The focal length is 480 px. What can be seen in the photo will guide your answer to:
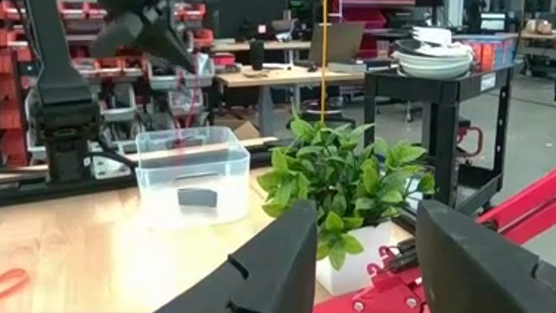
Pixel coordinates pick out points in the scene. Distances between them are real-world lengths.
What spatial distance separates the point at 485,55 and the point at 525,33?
3.373 m

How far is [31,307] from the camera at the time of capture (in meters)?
0.436

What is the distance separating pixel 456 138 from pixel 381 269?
1718 mm

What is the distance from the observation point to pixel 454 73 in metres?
1.858

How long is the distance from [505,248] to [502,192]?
271.6cm

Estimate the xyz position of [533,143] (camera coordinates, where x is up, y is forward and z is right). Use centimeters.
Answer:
(8.7, 322.9, 180.7)

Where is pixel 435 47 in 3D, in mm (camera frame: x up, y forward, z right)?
(472, 2014, 690)

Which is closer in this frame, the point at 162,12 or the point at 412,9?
the point at 162,12

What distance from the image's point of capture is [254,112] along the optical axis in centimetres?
281.5

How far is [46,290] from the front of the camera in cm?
46.4

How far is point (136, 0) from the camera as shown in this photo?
1.651 feet

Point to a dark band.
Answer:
(195, 197)

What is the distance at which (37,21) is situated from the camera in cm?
64.7

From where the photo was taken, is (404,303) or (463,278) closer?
(463,278)

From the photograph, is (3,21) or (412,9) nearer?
(3,21)

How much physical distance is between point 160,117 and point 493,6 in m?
4.126

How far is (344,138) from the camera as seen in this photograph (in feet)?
1.331

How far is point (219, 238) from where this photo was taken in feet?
1.805
